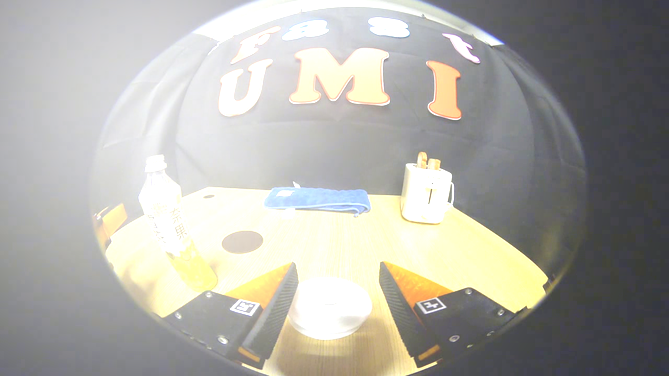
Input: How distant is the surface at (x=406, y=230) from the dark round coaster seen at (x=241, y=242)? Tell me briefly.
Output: Roughly 40.1 cm in a straight line.
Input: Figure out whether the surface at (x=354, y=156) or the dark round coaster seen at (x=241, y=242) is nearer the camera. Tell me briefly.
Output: The dark round coaster seen at (x=241, y=242) is closer.
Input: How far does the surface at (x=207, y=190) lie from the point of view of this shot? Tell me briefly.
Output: 69.1 cm or so.
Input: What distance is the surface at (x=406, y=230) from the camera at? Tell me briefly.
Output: The camera is 40.5 cm from the surface at (x=406, y=230).
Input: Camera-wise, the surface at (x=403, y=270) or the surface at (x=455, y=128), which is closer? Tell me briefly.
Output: The surface at (x=403, y=270) is nearer the lens.
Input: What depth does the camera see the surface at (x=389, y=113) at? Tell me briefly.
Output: I'd estimate 55.0 cm.
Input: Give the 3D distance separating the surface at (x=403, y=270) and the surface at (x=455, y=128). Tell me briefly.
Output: Roughly 72.4 cm in a straight line.
